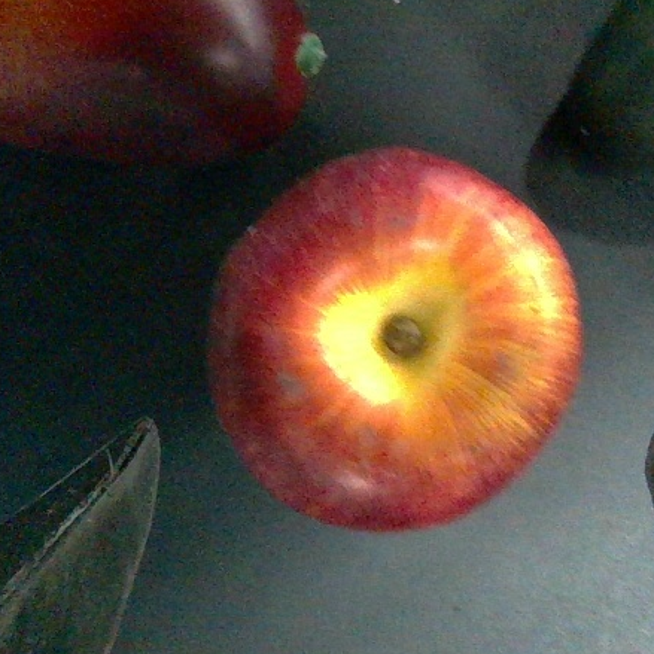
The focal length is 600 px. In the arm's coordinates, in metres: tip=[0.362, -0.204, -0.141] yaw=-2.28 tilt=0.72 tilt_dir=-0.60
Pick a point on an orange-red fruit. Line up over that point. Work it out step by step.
Orange-red fruit: pixel (99, 35)
Where the gripper would land: (400, 443)
Error right in the image ≈ -0.059 m
Error up in the image ≈ 0.078 m
Image right, in the arm's axes = (cos(yaw), sin(yaw)) = (cos(-2.28), sin(-2.28)) = (-0.651, -0.759)
Image up, in the arm's axes = (-sin(yaw), cos(yaw)) = (0.759, -0.651)
Move = error right × image right + error up × image up = -0.059 × (-0.651, -0.759) + 0.078 × (0.759, -0.651) = (0.098, -0.006) m
New position = tip + move = (0.362, -0.204) + (0.098, -0.006) = (0.460, -0.210) m
Distance to move = √(0.098² + (-0.006)²) = 0.098 m
Lined up to begin with (within 0.02 m)? 0.098 ≥ 0.02, so no
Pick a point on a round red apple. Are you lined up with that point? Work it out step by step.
Round red apple: pixel (397, 338)
Where the gripper would land: (400, 443)
Error right in the image ≈ 0.000 m
Error up in the image ≈ 0.018 m
Image right, in the arm's axes = (cos(yaw), sin(yaw)) = (cos(-2.28), sin(-2.28)) = (-0.651, -0.759)
Image up, in the arm's axes = (-sin(yaw), cos(yaw)) = (0.759, -0.651)
Move = error right × image right + error up × image up = 0.000 × (-0.651, -0.759) + 0.018 × (0.759, -0.651) = (0.014, -0.012) m
New position = tip + move = (0.362, -0.204) + (0.014, -0.012) = (0.376, -0.216) m
Distance to move = √(0.014² + (-0.012)²) = 0.018 m
Lined up (within 0.02 m)? 0.018 < 0.02, so yes
